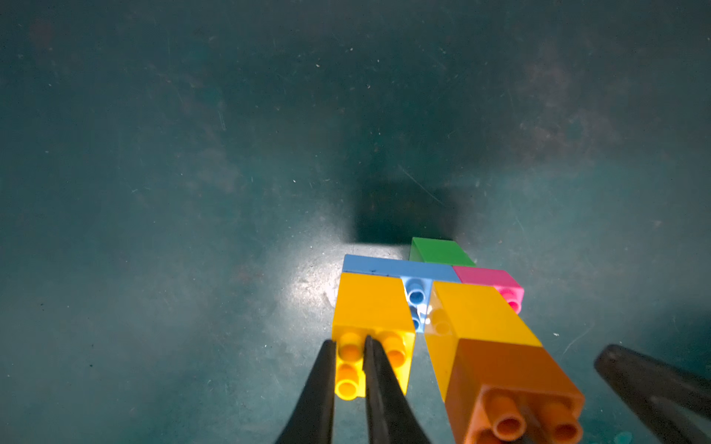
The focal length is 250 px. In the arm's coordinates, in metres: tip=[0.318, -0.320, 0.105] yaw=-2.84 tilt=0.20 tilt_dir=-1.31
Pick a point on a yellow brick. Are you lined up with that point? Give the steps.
Yellow brick: at (371, 302)
Spot straight below the gripper: (352, 357)
Error right in the image ≈ 0.008 m
Error up in the image ≈ 0.014 m
Image right, in the arm's axes = (cos(yaw), sin(yaw)) = (cos(-2.84), sin(-2.84)) = (-0.955, -0.297)
Image up, in the arm's axes = (-sin(yaw), cos(yaw)) = (0.297, -0.955)
Move = error right × image right + error up × image up = 0.008 × (-0.955, -0.297) + 0.014 × (0.297, -0.955) = (-0.003, -0.016) m
New position = tip + move = (0.318, -0.320) + (-0.003, -0.016) = (0.315, -0.336) m
Length of the move = √((-0.003)² + (-0.016)²) = 0.016 m
Lined up (within 0.02 m)? 0.016 < 0.02, so yes
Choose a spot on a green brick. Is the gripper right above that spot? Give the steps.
Green brick: at (428, 250)
Spot straight below the gripper: (352, 357)
Error right in the image ≈ 0.047 m
Error up in the image ≈ 0.015 m
Image right, in the arm's axes = (cos(yaw), sin(yaw)) = (cos(-2.84), sin(-2.84)) = (-0.955, -0.297)
Image up, in the arm's axes = (-sin(yaw), cos(yaw)) = (0.297, -0.955)
Move = error right × image right + error up × image up = 0.047 × (-0.955, -0.297) + 0.015 × (0.297, -0.955) = (-0.040, -0.028) m
New position = tip + move = (0.318, -0.320) + (-0.040, -0.028) = (0.278, -0.348) m
Length of the move = √((-0.040)² + (-0.028)²) = 0.049 m
Lined up (within 0.02 m)? 0.049 ≥ 0.02, so no
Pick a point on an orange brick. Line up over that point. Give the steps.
Orange brick: at (512, 393)
Spot straight below the gripper: (352, 357)
Error right in the image ≈ 0.046 m
Error up in the image ≈ 0.008 m, after correcting for the viewing angle (in raw pixels, the point is below the landing spot)
Image right, in the arm's axes = (cos(yaw), sin(yaw)) = (cos(-2.84), sin(-2.84)) = (-0.955, -0.297)
Image up, in the arm's axes = (-sin(yaw), cos(yaw)) = (0.297, -0.955)
Move = error right × image right + error up × image up = 0.046 × (-0.955, -0.297) + 0.008 × (0.297, -0.955) = (-0.042, -0.021) m
New position = tip + move = (0.318, -0.320) + (-0.042, -0.021) = (0.276, -0.341) m
Length of the move = √((-0.042)² + (-0.021)²) = 0.047 m
Lined up to begin with (within 0.02 m)? 0.047 ≥ 0.02, so no
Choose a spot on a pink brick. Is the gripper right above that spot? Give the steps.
Pink brick: at (475, 276)
Spot straight below the gripper: (352, 357)
Error right in the image ≈ 0.063 m
Error up in the image ≈ 0.013 m
Image right, in the arm's axes = (cos(yaw), sin(yaw)) = (cos(-2.84), sin(-2.84)) = (-0.955, -0.297)
Image up, in the arm's axes = (-sin(yaw), cos(yaw)) = (0.297, -0.955)
Move = error right × image right + error up × image up = 0.063 × (-0.955, -0.297) + 0.013 × (0.297, -0.955) = (-0.056, -0.031) m
New position = tip + move = (0.318, -0.320) + (-0.056, -0.031) = (0.262, -0.351) m
Length of the move = √((-0.056)² + (-0.031)²) = 0.064 m
Lined up (within 0.02 m)? 0.064 ≥ 0.02, so no
